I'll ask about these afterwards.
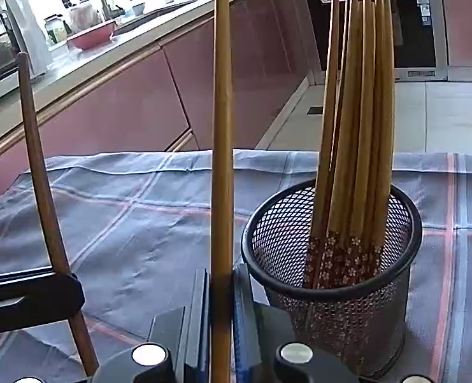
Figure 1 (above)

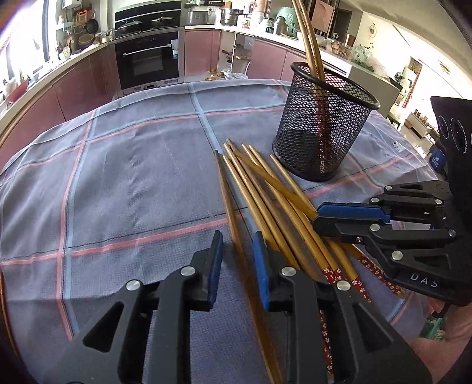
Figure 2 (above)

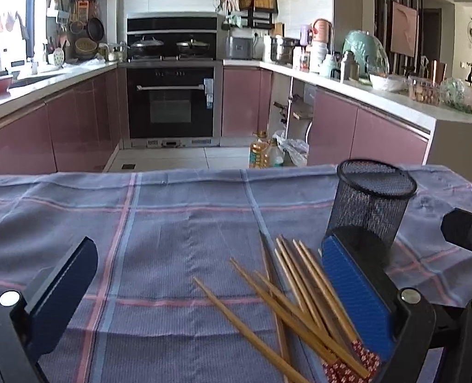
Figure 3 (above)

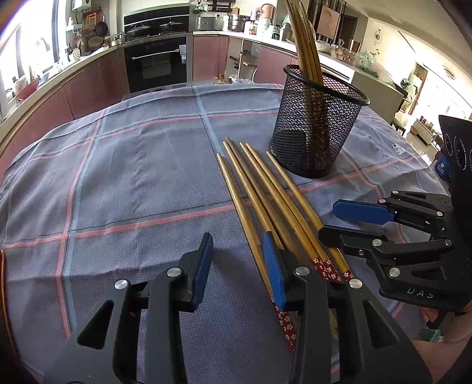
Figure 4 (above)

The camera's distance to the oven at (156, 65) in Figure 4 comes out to 63.9 inches.
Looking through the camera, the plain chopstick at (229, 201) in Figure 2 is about 5.8 inches away.
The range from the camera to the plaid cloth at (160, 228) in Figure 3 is 12.7 inches.
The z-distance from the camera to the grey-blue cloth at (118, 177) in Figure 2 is 5.8 inches.
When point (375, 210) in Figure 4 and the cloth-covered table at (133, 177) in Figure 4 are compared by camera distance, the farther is the cloth-covered table at (133, 177) in Figure 4.
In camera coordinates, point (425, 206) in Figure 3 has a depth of 15.3 inches.
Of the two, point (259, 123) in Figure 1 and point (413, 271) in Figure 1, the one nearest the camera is point (413, 271) in Figure 1.
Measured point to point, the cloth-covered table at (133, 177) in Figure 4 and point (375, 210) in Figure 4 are 9.0 inches apart.
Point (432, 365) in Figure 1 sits 7.7 inches from the camera.
